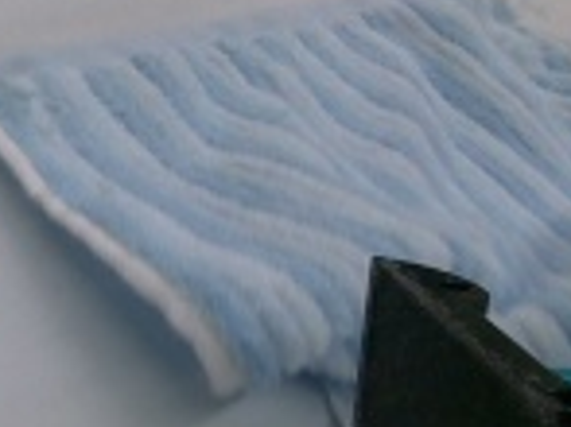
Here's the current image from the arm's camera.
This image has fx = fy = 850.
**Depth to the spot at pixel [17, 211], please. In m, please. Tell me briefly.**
Along the camera's viewing axis, the spot at pixel [17, 211] is 0.200 meters out.

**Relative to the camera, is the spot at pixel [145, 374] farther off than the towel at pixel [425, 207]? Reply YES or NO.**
NO.

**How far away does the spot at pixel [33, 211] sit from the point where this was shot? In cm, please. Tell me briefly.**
The z-distance from the camera to the spot at pixel [33, 211] is 20.2 centimeters.

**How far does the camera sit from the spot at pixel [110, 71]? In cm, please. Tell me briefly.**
The camera is separated from the spot at pixel [110, 71] by 25.1 centimeters.

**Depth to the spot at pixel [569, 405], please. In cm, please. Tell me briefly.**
In this image, the depth of the spot at pixel [569, 405] is roughly 7.9 centimeters.

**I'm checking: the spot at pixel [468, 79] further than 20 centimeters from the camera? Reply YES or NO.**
YES.

